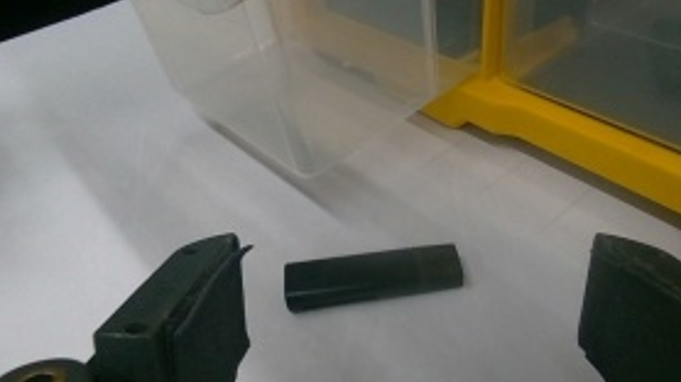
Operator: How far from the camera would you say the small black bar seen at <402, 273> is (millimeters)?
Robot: 181 millimeters
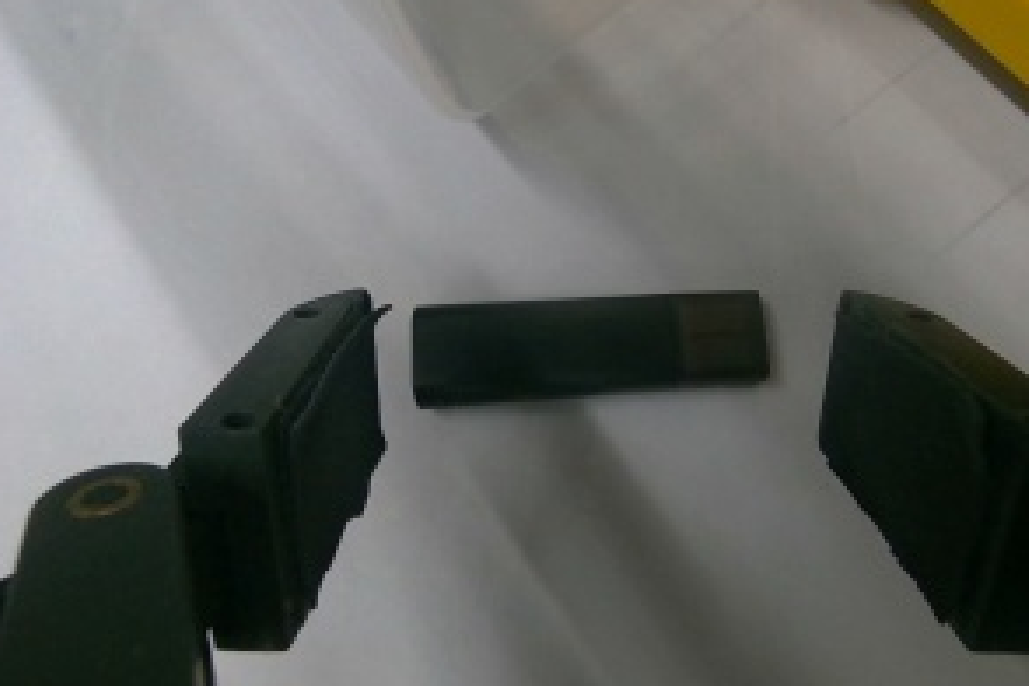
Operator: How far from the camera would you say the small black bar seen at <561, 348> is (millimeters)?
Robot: 130 millimeters
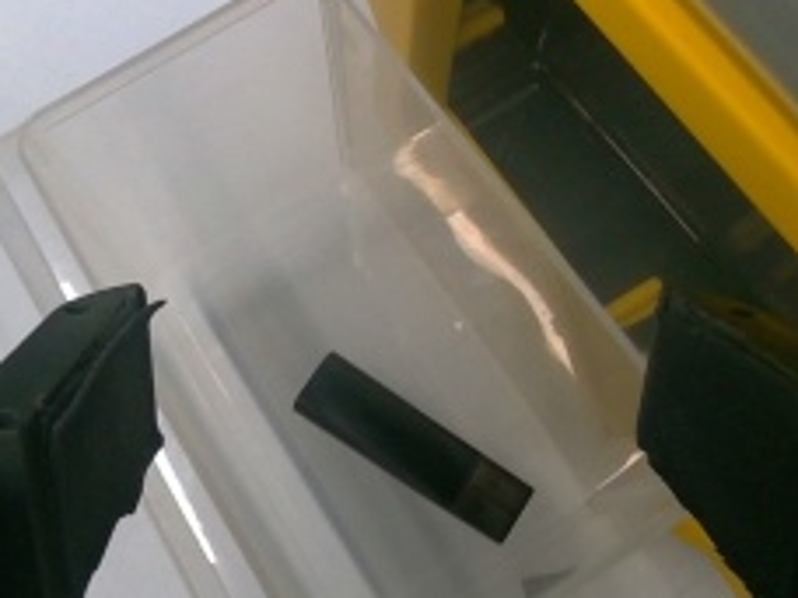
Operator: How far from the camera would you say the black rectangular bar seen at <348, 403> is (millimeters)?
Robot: 190 millimeters
